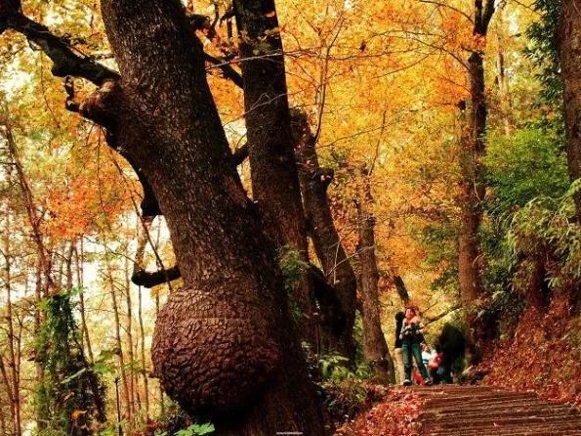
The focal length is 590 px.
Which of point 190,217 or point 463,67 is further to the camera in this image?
point 463,67

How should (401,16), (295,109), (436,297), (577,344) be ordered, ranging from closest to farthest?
(577,344) → (295,109) → (401,16) → (436,297)

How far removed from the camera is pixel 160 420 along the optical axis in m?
6.33

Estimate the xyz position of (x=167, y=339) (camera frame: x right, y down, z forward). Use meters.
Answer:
(-0.83, 0.82, 4.01)

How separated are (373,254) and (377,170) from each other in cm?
368

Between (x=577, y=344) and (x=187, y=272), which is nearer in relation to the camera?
(x=187, y=272)

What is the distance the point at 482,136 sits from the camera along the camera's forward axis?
14.4m

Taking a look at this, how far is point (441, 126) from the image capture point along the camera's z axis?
61.8 feet

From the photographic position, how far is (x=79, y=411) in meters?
6.82

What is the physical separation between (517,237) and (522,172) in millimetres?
1403

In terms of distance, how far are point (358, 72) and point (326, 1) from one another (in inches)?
66.0

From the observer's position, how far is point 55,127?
31.3ft

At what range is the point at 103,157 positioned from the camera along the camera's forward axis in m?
12.5

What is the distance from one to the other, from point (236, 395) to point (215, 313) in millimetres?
549

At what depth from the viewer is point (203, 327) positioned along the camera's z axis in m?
3.92

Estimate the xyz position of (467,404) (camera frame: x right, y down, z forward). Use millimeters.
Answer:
(2100, 2211, 7029)

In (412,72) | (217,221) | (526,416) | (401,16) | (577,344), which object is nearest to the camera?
(217,221)

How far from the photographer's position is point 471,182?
50.5ft

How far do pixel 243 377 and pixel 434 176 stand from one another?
14733mm

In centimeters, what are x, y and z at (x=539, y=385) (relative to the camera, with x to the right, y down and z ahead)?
(357, 240, 849)

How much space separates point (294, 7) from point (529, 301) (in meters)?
7.41

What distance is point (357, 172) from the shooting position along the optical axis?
711 inches

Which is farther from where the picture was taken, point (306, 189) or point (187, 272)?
point (306, 189)
